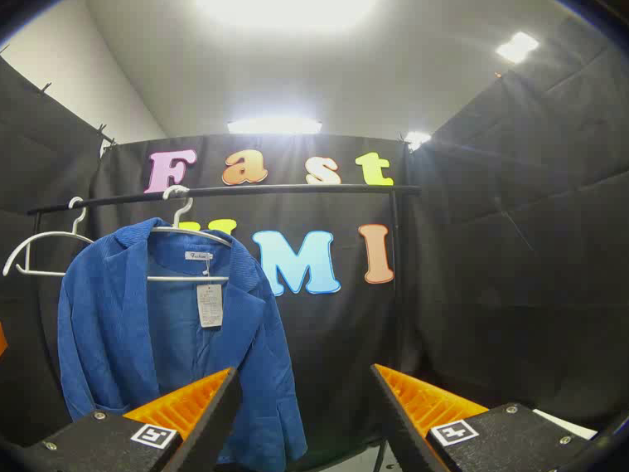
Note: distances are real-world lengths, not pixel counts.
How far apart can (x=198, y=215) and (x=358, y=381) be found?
1143 mm

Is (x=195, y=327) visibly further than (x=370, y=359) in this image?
No

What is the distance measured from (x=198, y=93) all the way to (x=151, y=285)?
264.4 cm

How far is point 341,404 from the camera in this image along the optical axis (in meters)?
0.98

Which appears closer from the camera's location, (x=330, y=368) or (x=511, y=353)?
(x=511, y=353)

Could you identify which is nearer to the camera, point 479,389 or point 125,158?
point 479,389

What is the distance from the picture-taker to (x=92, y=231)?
94.9 centimetres

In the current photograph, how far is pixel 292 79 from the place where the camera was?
86.34 inches

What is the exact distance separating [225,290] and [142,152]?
125.5 centimetres

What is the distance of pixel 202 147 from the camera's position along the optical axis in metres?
1.30

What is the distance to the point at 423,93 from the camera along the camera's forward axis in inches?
93.46

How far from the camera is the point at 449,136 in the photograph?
1066 millimetres

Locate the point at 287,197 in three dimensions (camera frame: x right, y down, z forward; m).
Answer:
(-0.129, -0.211, 1.252)

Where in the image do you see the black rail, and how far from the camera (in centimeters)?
(224, 191), 46.8 centimeters

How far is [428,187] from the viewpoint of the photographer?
125.3 cm

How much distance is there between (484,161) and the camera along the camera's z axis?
0.83m

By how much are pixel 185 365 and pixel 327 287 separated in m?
0.76

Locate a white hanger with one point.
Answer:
[177,229]

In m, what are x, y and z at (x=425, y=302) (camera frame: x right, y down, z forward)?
(0.500, 0.329, 1.083)
